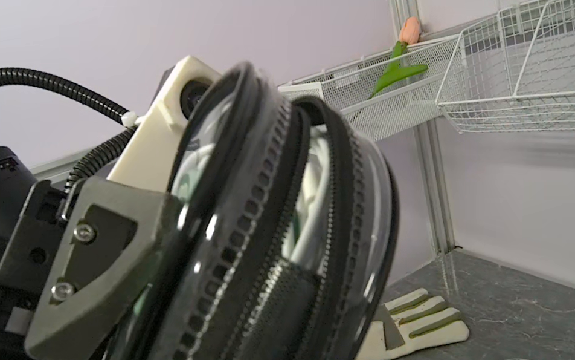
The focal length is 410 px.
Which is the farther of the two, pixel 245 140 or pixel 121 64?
pixel 121 64

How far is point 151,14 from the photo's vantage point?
626mm

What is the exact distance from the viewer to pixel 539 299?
62.2 cm

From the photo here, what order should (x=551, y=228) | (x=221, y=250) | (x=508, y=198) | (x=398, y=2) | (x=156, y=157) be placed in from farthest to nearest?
1. (x=398, y=2)
2. (x=508, y=198)
3. (x=551, y=228)
4. (x=156, y=157)
5. (x=221, y=250)

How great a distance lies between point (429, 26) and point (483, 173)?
0.864 feet

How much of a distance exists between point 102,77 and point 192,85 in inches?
19.39

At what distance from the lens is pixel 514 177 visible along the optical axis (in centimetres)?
70.1

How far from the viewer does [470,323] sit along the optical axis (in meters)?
0.615

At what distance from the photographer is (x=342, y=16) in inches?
29.69

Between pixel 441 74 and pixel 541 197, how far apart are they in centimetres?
24.4

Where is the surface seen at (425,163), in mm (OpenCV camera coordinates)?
(279, -28, 843)

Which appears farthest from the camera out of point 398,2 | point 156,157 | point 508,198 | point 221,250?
point 398,2

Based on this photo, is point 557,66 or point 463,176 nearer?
point 557,66

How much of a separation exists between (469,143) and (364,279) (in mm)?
758

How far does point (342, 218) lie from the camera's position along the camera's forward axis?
85 millimetres

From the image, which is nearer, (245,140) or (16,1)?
(245,140)

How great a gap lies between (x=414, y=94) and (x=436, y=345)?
0.357 metres

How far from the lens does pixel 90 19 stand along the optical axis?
0.595 m

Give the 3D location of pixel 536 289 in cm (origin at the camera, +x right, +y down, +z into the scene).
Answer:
(39.6, 16.5, 64.8)

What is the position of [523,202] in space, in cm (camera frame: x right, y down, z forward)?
(39.6, 4.0, 69.7)

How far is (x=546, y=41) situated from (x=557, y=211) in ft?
0.786

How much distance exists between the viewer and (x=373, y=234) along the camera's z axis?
8.8cm

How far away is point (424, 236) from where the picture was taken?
85.4cm
